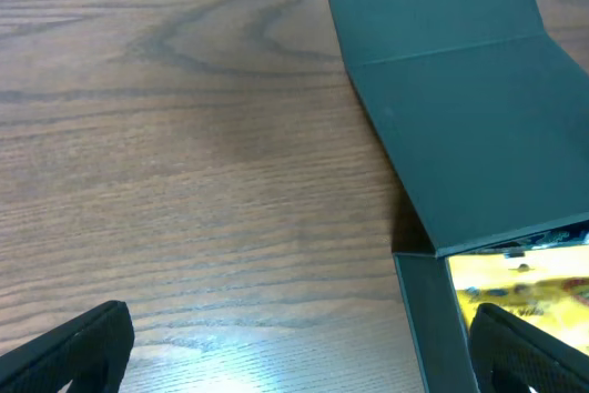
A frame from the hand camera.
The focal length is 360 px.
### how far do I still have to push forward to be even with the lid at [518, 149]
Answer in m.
0.177 m.

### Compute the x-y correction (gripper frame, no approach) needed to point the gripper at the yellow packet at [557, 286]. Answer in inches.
Right: 6.6 in / down: 3.3 in.

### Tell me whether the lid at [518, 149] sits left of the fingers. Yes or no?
No.

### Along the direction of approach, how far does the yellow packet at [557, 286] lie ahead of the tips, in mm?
110 mm.

